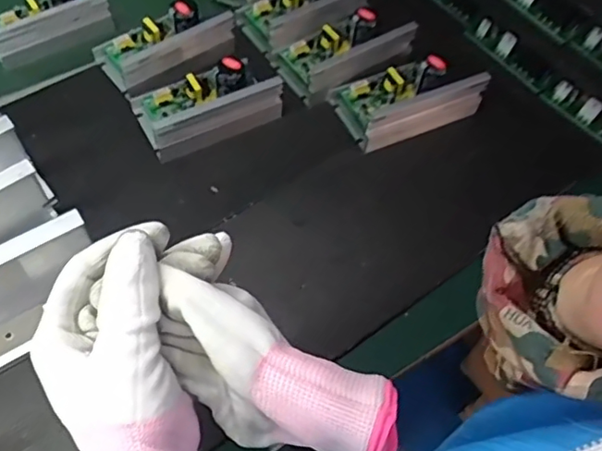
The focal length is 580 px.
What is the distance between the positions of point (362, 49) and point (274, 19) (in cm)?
10.9

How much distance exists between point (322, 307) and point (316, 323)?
15 millimetres

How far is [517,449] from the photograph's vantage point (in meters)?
0.315

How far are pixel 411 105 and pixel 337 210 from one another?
0.120 m

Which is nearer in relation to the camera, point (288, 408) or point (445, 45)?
point (288, 408)

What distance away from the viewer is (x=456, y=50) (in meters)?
0.619

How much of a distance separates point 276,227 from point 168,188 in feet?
0.348

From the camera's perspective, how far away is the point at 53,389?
0.257m

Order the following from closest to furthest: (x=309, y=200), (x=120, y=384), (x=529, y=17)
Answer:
(x=120, y=384)
(x=309, y=200)
(x=529, y=17)

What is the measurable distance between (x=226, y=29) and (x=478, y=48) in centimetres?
26.9

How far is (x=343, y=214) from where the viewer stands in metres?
0.525

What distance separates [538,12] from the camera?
57.0 cm

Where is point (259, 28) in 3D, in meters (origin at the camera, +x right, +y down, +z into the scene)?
(-0.045, -0.213, 0.619)

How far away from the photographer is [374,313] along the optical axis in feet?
1.596

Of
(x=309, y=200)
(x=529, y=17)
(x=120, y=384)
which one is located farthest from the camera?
(x=529, y=17)

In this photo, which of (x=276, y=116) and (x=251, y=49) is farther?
(x=251, y=49)

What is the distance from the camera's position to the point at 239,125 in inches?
21.61

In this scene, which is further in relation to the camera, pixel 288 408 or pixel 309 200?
pixel 309 200

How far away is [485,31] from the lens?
63.0cm

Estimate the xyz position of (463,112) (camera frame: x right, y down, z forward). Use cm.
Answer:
(15.9, -11.1, 57.2)

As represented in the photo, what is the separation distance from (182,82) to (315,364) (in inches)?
14.61

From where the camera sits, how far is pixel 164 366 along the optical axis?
25.6 centimetres

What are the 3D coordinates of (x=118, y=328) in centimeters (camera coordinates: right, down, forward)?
(-8.0, 4.5, 24.8)
